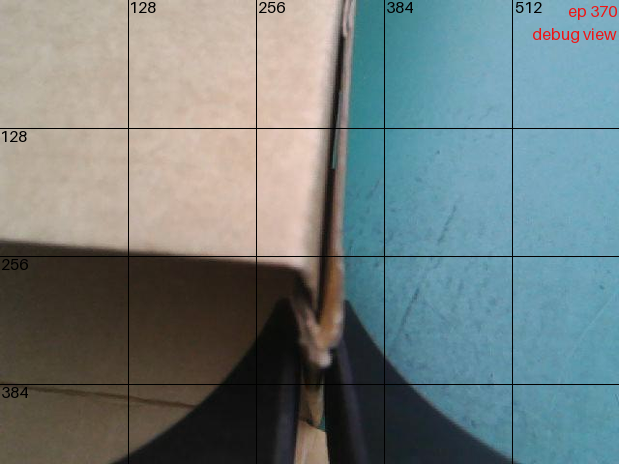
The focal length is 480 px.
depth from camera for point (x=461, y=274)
approximately 24.8 cm
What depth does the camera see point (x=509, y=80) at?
approximately 30.2 cm
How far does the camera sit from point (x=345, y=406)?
approximately 7.5 cm
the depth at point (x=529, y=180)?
approximately 26.9 cm
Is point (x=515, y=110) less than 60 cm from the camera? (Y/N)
Y
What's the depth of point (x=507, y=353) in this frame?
approximately 22.8 cm
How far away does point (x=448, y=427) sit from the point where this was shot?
approximately 6.9 cm
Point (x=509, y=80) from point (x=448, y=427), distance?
approximately 27.9 cm
